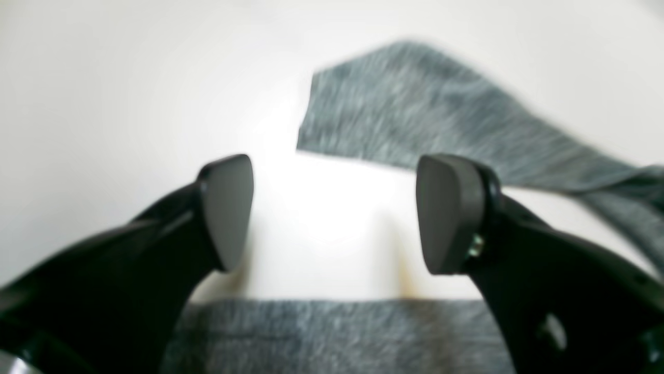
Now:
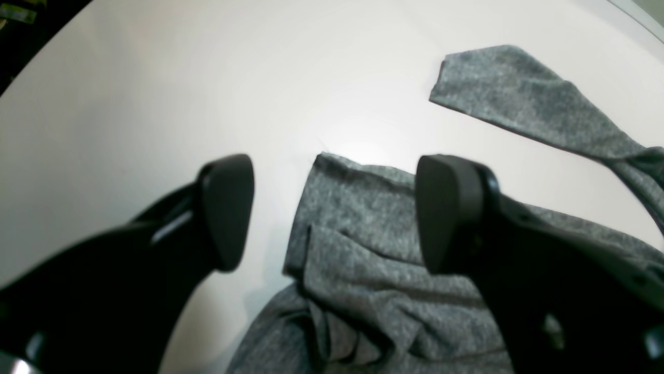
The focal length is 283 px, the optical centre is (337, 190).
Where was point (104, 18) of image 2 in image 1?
out of view
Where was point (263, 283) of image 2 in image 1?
out of view
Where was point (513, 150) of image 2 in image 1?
hidden
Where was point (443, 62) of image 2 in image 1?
[311, 87]
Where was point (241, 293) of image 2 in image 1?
out of view
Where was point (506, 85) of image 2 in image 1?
[409, 103]
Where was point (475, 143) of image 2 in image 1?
[365, 219]
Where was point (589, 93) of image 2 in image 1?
[532, 87]
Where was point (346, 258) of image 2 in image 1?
out of view
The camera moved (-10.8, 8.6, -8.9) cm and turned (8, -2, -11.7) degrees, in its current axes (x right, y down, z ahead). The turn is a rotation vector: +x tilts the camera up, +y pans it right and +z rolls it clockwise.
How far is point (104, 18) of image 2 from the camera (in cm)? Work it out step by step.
Same point in image 1: out of view, so can't triangulate
Depth ≈ 26.5 cm
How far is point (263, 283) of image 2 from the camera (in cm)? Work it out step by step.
Same point in image 1: out of view, so can't triangulate
Depth ≈ 18.6 cm
